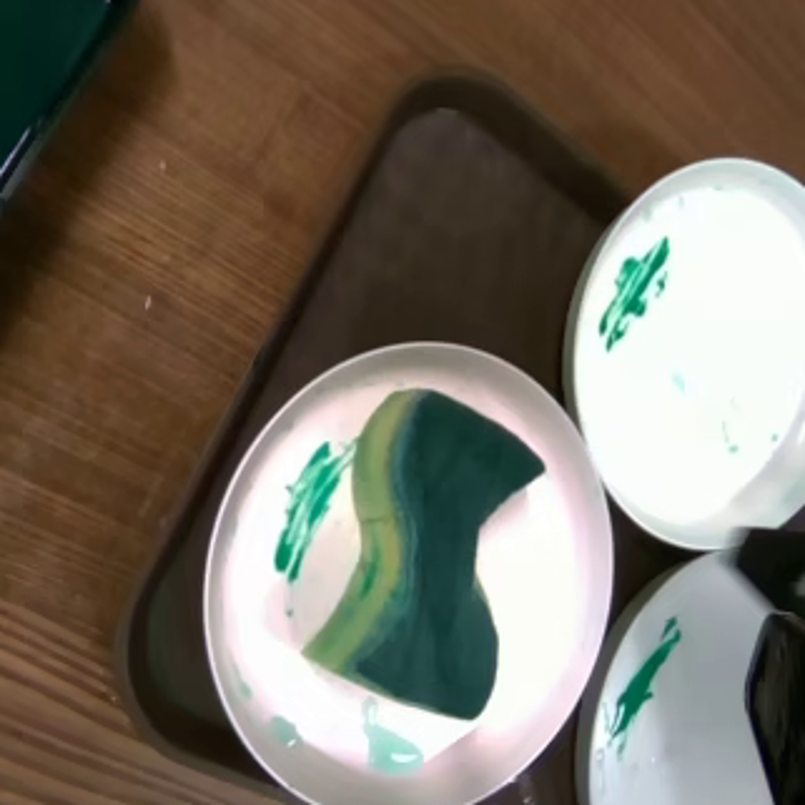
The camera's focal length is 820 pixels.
**Question:** I need to know whether the sponge located at (x=407, y=638) is less than 10 inches from the hand's fingertips.
**Answer:** Yes

**Question:** Advance the TCP 8 inches along its approach direction: would it remain short of the small black tray located at (x=480, y=209)?
**Answer:** Yes

**Question:** Checking alignment with the small black tray located at (x=480, y=209): does the arm go left or right?
**Answer:** right

